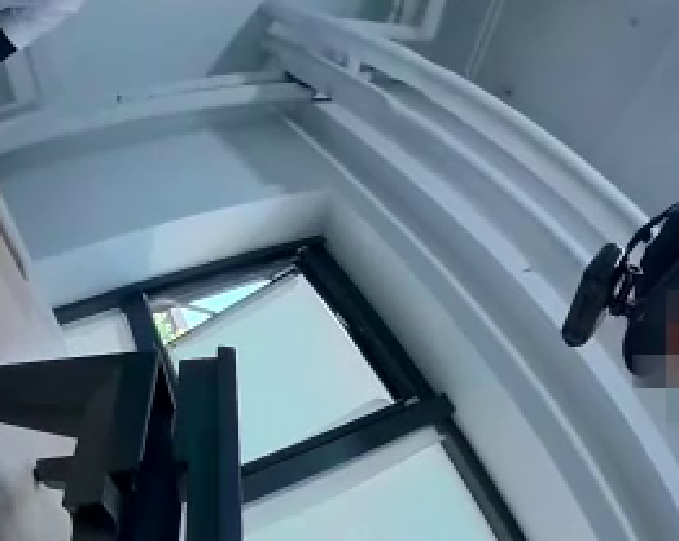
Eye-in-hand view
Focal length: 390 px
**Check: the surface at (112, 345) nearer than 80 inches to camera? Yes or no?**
yes

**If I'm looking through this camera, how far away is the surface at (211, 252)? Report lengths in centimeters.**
153.3

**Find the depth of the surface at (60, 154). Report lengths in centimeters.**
160.4

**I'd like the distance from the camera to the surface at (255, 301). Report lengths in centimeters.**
174.9

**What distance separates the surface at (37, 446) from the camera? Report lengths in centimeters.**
18.4

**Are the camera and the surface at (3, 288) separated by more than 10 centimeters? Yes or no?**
yes

